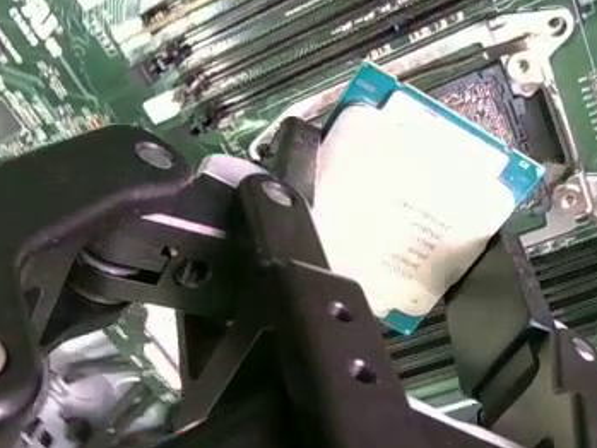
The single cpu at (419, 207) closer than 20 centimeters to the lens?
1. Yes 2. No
1. Yes
